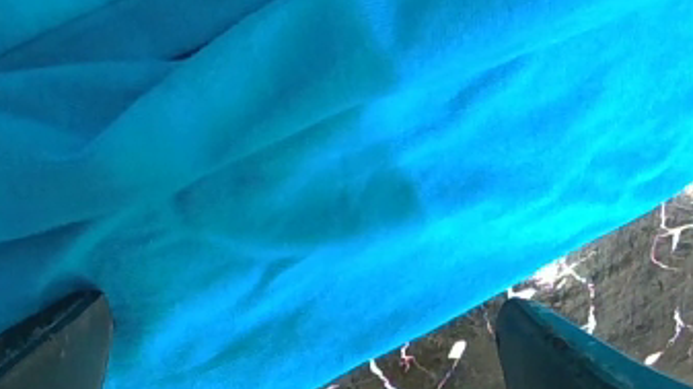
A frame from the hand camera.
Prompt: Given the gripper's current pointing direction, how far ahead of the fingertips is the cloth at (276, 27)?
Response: About 14 mm.

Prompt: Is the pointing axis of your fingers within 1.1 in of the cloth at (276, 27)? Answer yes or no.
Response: No.

